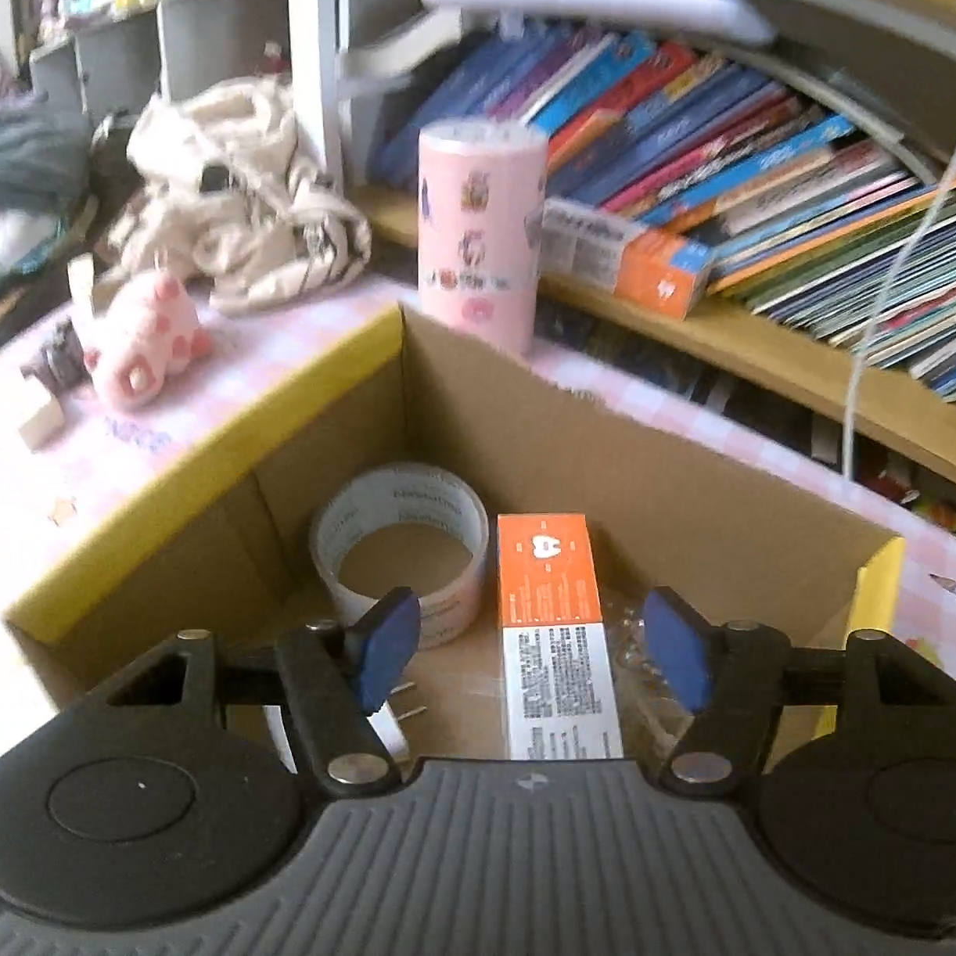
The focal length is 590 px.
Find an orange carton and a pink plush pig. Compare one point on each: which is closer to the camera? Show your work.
Orange carton: at (555, 661), depth ~ 21.2 cm
Pink plush pig: at (150, 332), depth ~ 34.8 cm
Depths: 21.2 < 34.8
Closer to the camera: orange carton
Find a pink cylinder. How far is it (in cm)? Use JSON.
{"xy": [480, 174], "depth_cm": 31.1}
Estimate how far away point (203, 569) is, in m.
0.210
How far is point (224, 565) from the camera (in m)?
0.222
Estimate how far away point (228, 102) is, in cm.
43.3
